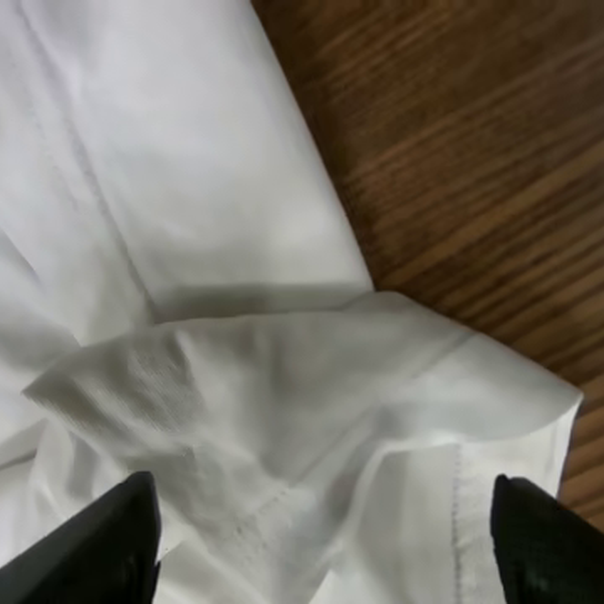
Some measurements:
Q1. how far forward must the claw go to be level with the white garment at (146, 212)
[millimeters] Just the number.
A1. 44

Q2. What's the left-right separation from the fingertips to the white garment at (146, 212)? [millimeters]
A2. left: 42

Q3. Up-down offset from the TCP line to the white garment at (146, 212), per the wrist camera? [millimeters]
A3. up: 39

